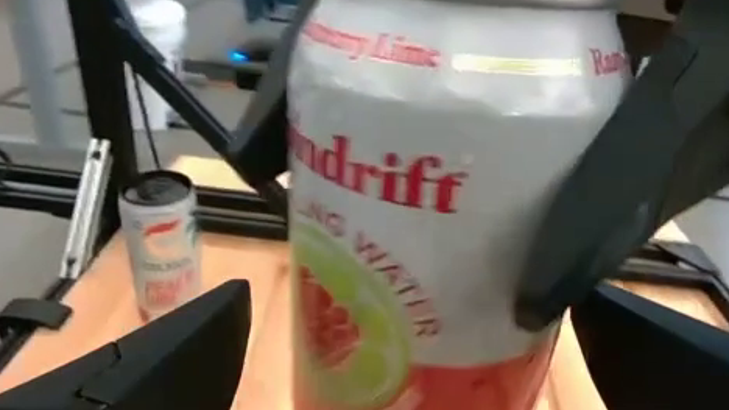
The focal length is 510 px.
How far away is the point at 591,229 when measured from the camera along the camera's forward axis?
75 mm

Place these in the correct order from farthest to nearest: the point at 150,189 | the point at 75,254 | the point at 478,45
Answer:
the point at 75,254
the point at 150,189
the point at 478,45

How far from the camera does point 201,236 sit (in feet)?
1.97

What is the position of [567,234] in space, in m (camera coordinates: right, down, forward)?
(0.031, 0.005, 0.076)

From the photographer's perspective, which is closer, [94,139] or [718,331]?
[718,331]

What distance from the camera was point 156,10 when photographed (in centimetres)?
247.3

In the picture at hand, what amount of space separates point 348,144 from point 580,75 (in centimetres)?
3.7

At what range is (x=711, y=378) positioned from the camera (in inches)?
2.69

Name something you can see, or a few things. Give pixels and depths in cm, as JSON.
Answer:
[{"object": "can", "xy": [405, 239], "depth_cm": 8.3}]

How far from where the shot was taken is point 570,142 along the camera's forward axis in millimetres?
78

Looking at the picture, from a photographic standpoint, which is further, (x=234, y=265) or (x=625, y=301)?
(x=234, y=265)

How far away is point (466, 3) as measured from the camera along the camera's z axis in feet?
0.24

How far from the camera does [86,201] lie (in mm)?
539

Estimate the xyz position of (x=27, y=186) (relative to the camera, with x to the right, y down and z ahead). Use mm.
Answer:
(-420, -23, 628)

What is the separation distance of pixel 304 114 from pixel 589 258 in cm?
5.1

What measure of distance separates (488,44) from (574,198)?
0.088 feet

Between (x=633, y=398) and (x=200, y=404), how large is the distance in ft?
0.24

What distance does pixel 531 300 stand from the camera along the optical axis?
0.251 feet
